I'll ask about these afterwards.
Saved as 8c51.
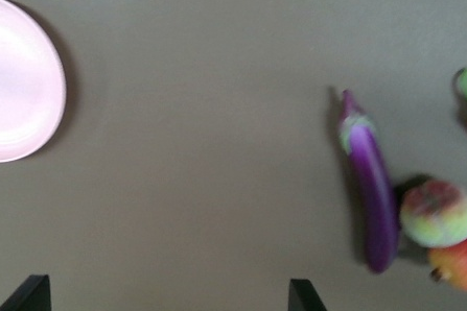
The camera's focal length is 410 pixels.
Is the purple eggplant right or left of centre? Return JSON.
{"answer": "right"}
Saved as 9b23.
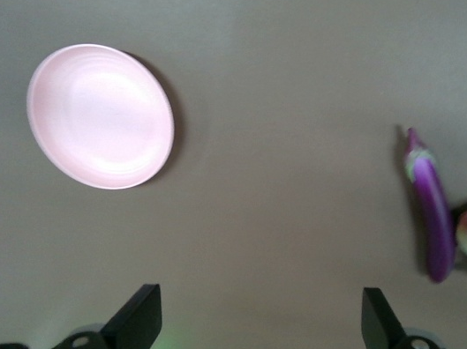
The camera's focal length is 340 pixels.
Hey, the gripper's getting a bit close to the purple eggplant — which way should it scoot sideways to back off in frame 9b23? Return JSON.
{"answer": "left"}
